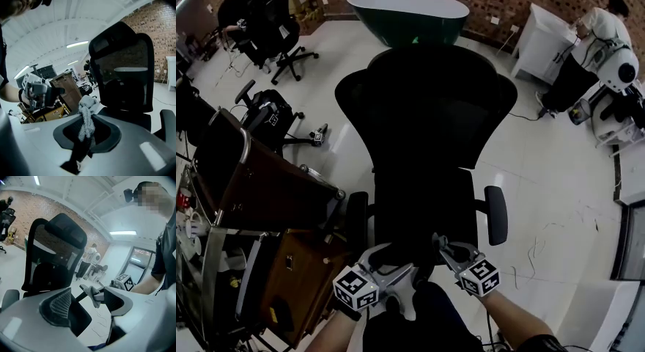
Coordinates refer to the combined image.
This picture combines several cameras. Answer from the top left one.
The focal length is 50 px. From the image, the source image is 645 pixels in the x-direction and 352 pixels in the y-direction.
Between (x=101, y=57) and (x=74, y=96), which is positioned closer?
(x=101, y=57)

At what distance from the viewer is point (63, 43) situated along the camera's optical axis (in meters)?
2.064

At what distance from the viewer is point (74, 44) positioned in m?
2.050

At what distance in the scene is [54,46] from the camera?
1939 millimetres

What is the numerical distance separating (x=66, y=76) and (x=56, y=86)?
18.8 centimetres

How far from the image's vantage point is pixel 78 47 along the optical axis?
119.58 inches

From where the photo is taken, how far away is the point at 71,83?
2.376 feet

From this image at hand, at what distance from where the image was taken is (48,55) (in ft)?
7.573

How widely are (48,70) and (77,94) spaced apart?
4.455 ft

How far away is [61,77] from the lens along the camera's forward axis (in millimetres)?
641

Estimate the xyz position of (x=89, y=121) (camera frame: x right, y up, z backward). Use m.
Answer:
(0.004, -0.069, -0.096)

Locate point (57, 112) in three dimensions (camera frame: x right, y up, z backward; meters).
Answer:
(-0.375, -0.310, -0.563)

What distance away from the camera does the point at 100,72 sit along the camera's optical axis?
45.3 centimetres

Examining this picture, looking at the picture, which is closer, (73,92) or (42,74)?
(73,92)

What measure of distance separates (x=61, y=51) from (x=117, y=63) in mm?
3662

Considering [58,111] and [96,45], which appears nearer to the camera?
[96,45]

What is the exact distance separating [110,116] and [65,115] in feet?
2.223
